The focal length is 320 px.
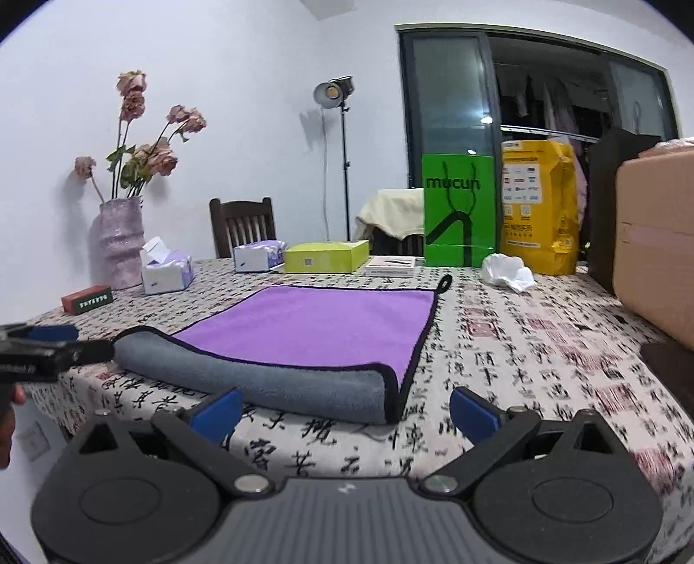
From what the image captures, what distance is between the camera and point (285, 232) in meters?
1.719

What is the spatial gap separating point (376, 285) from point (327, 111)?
1.819m

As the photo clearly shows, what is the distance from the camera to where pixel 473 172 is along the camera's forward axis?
660 millimetres

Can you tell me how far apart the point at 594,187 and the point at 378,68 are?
1970mm

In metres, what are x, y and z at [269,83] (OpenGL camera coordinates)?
(-0.437, 1.251, -1.395)

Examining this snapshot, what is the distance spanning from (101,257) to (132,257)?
0.416ft

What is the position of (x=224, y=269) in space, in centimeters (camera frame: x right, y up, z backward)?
(-35.3, 12.2, -86.1)

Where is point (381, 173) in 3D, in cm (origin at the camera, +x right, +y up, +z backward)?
(22.0, 94.4, -205.2)

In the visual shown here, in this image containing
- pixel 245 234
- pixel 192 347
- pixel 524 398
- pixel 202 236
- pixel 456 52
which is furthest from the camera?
pixel 456 52

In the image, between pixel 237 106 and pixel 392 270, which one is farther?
pixel 237 106

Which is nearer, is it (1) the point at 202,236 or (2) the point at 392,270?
(2) the point at 392,270

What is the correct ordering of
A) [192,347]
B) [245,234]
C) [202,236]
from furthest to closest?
[245,234] → [202,236] → [192,347]

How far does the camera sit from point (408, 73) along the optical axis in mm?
1845

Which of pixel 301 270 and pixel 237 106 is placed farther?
pixel 237 106

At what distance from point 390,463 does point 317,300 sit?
32.1 cm

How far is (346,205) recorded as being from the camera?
201.7cm

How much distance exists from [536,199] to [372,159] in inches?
65.18

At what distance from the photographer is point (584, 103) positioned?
2253 millimetres

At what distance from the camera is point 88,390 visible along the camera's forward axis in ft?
0.814

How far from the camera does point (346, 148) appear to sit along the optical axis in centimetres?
202.8

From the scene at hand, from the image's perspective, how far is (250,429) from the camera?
0.197 m

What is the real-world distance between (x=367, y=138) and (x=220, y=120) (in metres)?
1.173

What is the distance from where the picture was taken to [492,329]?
1.133 ft
